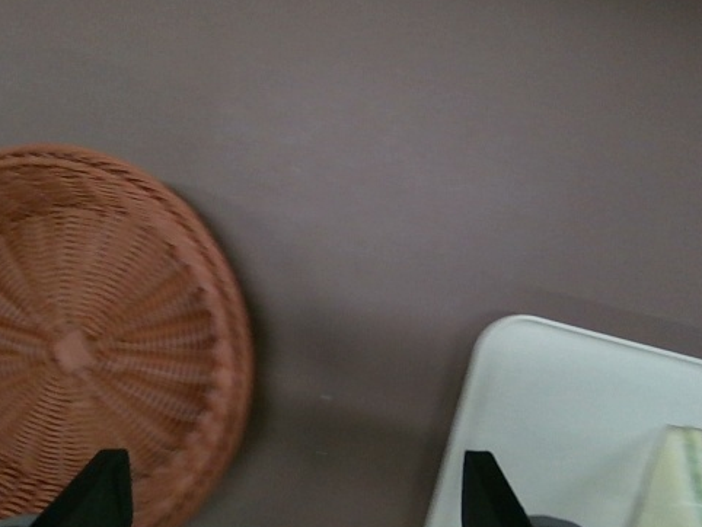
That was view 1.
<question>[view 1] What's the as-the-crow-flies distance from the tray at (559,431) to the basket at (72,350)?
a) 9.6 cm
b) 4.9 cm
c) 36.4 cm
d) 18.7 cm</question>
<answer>c</answer>
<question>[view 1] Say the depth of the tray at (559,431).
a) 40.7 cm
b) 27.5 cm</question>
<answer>a</answer>
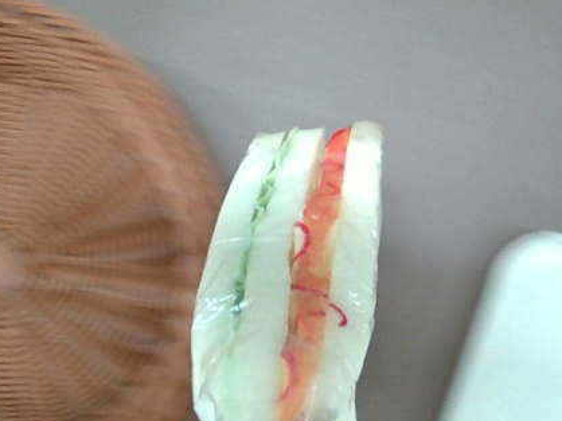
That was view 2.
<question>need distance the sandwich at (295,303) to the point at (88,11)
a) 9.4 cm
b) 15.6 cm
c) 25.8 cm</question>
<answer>c</answer>
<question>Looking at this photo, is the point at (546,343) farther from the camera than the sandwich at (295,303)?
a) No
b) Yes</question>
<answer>b</answer>
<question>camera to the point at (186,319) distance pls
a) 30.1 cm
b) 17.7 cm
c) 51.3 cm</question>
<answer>a</answer>
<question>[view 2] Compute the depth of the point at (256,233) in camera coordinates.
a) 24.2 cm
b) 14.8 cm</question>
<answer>b</answer>
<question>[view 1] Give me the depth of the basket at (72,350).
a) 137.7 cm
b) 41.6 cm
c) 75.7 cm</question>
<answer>b</answer>
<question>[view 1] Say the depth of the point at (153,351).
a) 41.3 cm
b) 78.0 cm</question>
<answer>a</answer>
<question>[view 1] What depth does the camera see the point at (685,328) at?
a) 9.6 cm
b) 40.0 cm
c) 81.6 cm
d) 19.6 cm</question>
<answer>b</answer>
